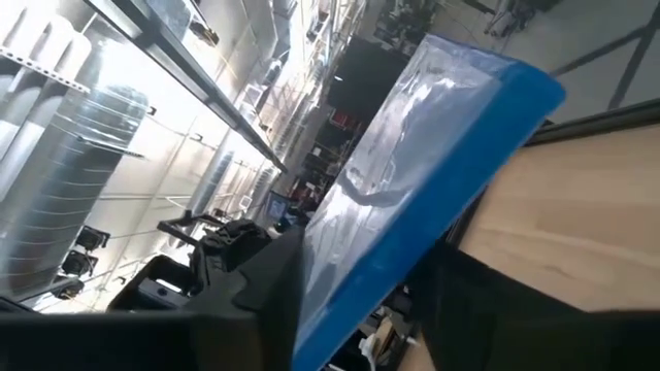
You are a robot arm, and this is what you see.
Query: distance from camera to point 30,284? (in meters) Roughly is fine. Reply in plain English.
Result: 2.4m or so.
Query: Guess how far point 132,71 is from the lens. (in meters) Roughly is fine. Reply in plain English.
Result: 2.5m, roughly.
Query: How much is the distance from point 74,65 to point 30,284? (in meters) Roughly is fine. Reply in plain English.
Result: Around 1.6m.
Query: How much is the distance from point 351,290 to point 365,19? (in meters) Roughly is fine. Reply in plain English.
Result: 5.5m or so.
